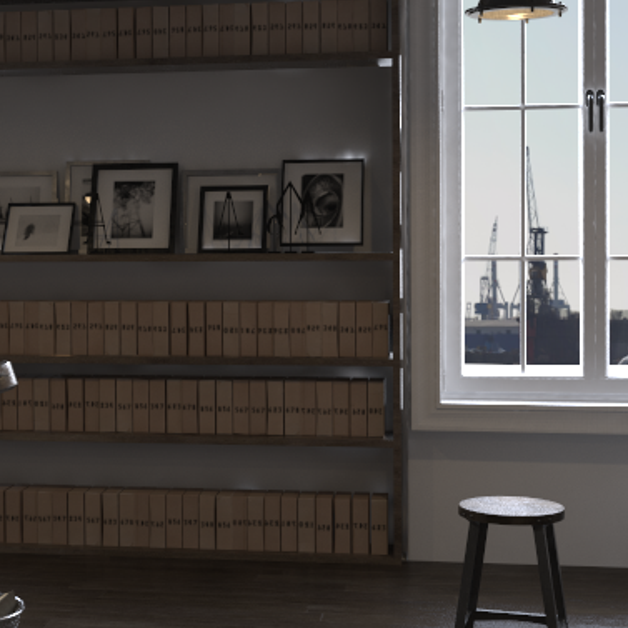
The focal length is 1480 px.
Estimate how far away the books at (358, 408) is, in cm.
608.8
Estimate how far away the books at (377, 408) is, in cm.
607.1
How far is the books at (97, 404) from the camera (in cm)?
629.4
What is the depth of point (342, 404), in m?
6.07
